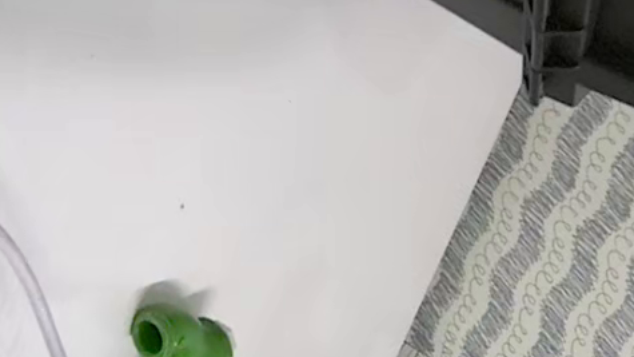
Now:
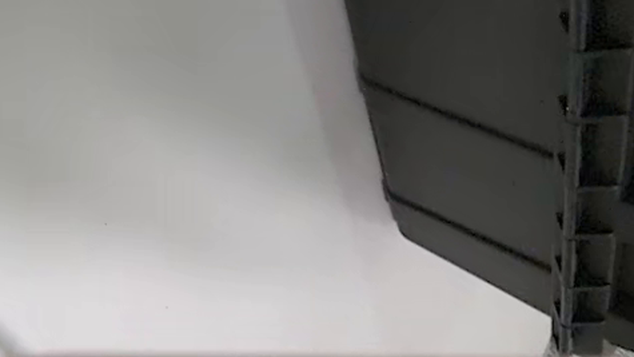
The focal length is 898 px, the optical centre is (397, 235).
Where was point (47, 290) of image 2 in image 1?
out of view
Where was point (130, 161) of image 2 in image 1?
out of view
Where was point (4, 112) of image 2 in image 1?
out of view
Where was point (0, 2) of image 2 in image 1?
out of view
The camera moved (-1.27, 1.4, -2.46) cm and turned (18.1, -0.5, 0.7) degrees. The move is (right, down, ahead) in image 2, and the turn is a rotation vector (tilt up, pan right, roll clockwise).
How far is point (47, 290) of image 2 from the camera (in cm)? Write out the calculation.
Match in image 1: out of view, so can't triangulate
Depth by eye ≈ 23.7 cm
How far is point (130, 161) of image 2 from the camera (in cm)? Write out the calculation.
Match in image 1: out of view, so can't triangulate
Depth by eye ≈ 24.8 cm
